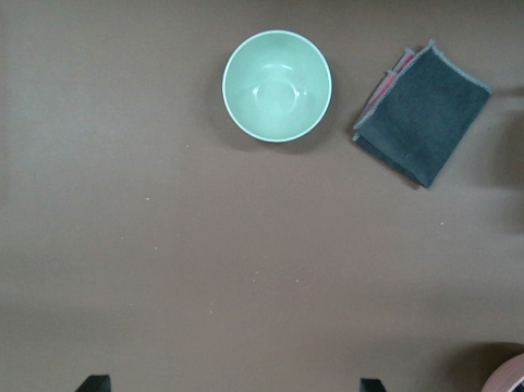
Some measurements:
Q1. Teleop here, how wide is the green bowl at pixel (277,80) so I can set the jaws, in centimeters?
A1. 12.1 cm

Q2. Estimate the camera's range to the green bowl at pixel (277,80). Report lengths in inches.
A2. 19.8 in

